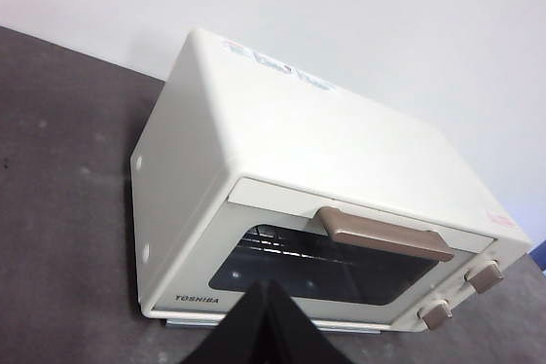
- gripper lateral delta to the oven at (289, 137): Right: 1.7 cm.
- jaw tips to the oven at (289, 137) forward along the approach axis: 23.5 cm.
